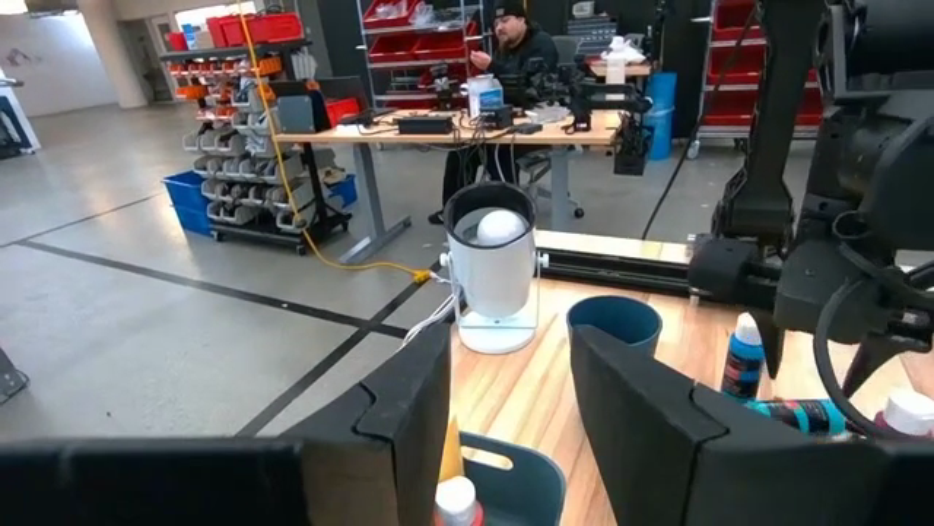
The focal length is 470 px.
> If the end effector travels 0.2m straight along where it's pointed, does it stop short of the blue bottle at pixel x=747, y=351?
a: Yes b: No
a
> If the end effector travels 0.084m straight along where it's pointed, does it stop short of the tray at pixel x=520, y=491?
a: No b: Yes
b
> Across and up/down, how far is the blue bottle at pixel x=747, y=351 from where the TCP is pointing?
a: right 0.259m / down 0.178m b: left 0.259m / up 0.178m c: left 0.259m / down 0.178m d: right 0.259m / up 0.178m
a
